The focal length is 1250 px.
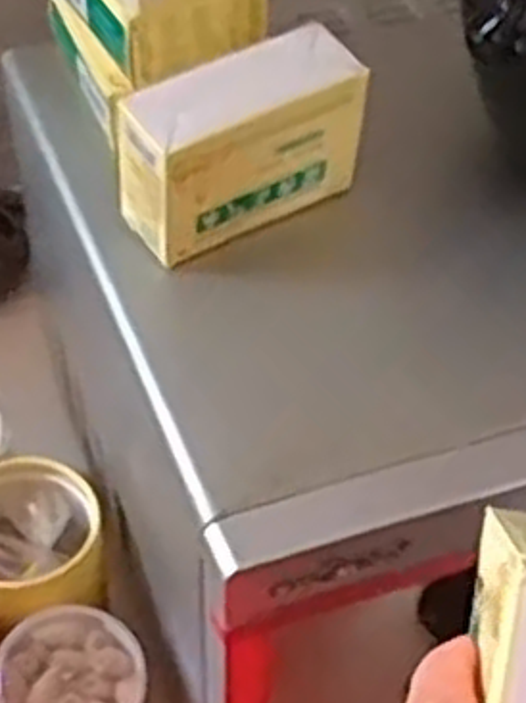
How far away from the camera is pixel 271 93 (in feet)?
1.779

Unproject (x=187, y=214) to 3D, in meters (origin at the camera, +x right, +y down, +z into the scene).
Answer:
(-0.033, -0.058, 0.547)

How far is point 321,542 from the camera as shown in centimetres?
47.9

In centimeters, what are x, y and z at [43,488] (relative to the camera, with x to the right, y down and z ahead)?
(-12.2, 7.6, 68.7)

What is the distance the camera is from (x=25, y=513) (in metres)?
0.692

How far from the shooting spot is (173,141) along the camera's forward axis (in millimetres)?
521

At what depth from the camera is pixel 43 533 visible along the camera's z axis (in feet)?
2.240

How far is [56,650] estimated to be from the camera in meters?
0.632

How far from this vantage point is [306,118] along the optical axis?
1.811 ft

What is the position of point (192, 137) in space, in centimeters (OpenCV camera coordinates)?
(-2.9, -8.6, 52.2)

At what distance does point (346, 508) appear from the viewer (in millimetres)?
486

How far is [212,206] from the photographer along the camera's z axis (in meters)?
0.548
